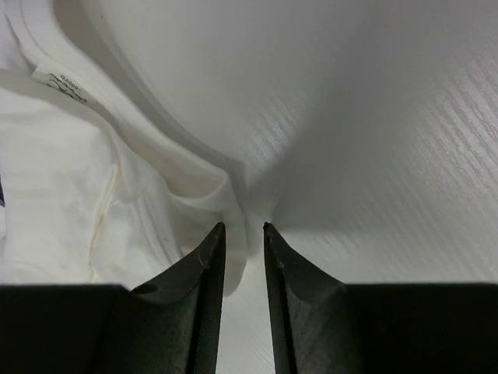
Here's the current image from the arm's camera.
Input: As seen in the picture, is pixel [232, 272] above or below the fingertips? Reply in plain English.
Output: In the picture, pixel [232, 272] is below the fingertips.
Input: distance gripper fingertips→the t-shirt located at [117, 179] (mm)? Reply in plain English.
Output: roughly 74 millimeters
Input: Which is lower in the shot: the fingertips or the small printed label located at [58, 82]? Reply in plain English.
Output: The fingertips are lower in the shot.
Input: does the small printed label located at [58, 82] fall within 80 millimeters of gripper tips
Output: No.
